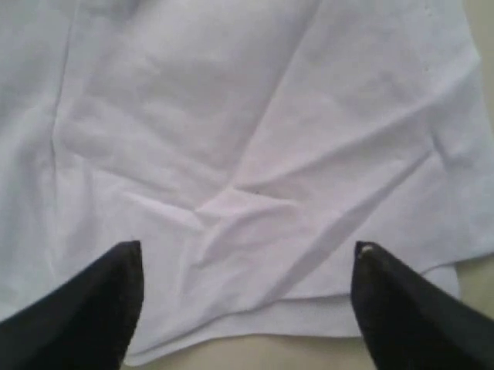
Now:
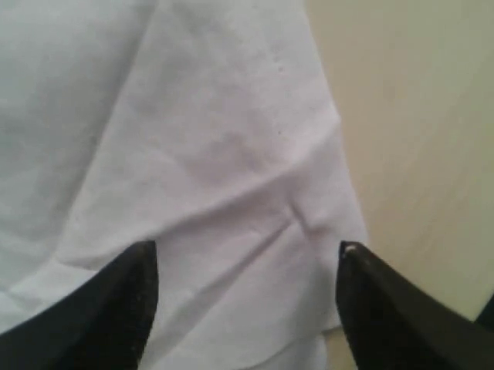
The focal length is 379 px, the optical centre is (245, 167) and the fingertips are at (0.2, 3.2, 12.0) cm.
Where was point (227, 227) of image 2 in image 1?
[375, 156]
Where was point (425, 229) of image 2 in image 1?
out of view
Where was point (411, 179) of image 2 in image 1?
out of view
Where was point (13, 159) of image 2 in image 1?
[211, 102]
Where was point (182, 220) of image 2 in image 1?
[337, 150]
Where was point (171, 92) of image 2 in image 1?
[338, 43]
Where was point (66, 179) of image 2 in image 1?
[248, 119]
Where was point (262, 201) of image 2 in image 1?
[407, 131]
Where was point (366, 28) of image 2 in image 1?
out of view
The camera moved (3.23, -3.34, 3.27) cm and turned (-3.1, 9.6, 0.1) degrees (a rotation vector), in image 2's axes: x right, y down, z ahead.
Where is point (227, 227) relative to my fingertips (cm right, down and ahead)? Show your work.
In image 1: (375, 156)
Lens distortion: small
Corrected for the turn = (375, 156) rotated by (3.1, -9.6, -0.1) degrees = (308, 136)
Parallax in y = 136 - 227 = -91 px
Pixels from centre = 136 - 167 = -31 px
Depth = (focal length × move down - pixels from centre × move ahead) / parallax = (379 × (-3.34) - (-31) × 3.27) / (-91) = (-1265.86 - (-101.37)) / (-91) = -1164.49 / (-91) = 12.8 cm
Right of the camera = (x - centre x) × depth / focal length = (227 - 245) × 12.8 / 379 = -0.6 cm
Down from the camera = (y - centre y) × depth / focal length = (227 - 167) × 12.8 / 379 = 2.0 cm
Offset = (right, down, depth) - fingertips = (-0.6, 2.0, 12.8) - (0.2, 3.2, 12.0) = (-0.8, -1.2, 0.8) cm
Would the fingertips close on that exact spot? maybe
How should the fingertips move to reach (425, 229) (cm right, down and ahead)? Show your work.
In image 1: out of view, so can't triangulate
Depth by eye ≈ 13.5 cm
Right of the camera = (x - centre x) × depth / focal length = (425 - 245) × 13.5 / 379 = 6.4 cm
Down from the camera = (y - centre y) × depth / focal length = (229 - 167) × 13.5 / 379 = 2.2 cm
Offset = (right, down, depth) - fingertips = (6.4, 2.2, 13.5) - (0.2, 3.2, 12.0) = (6.2, -1.0, 1.5) cm
Would the fingertips close on that exact spot? no
